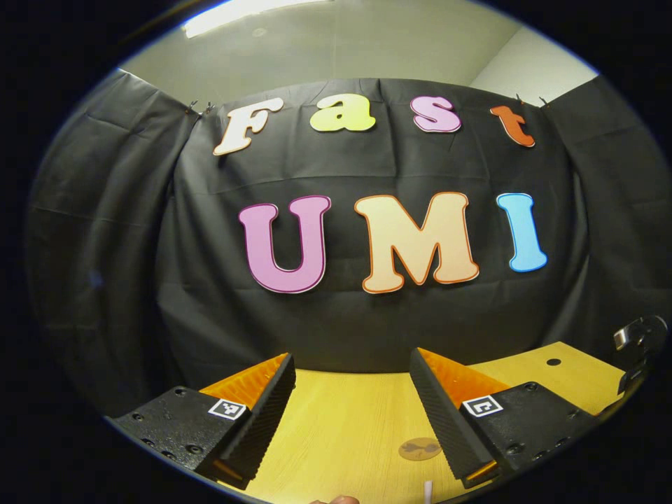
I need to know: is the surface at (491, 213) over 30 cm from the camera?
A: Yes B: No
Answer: A
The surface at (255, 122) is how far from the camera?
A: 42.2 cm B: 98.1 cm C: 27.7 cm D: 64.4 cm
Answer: D
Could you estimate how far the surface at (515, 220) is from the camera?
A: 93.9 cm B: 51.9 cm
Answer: B
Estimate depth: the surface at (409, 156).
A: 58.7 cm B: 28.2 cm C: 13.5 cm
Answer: A
